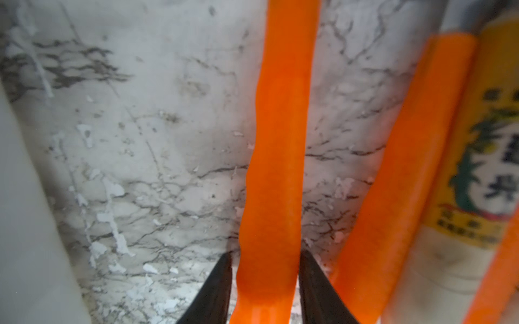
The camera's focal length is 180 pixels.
Input: How far from the camera would you say the orange-handled sickle at (274, 290) is? Roughly is fine.
Output: Around 8 cm.
Input: How far from the camera would you say the orange handle at (372, 257) is? Roughly is fine.
Output: Around 8 cm.
Input: Relative to where the hand is now, is the orange handle at (372, 257) left or right?
Output: Right.
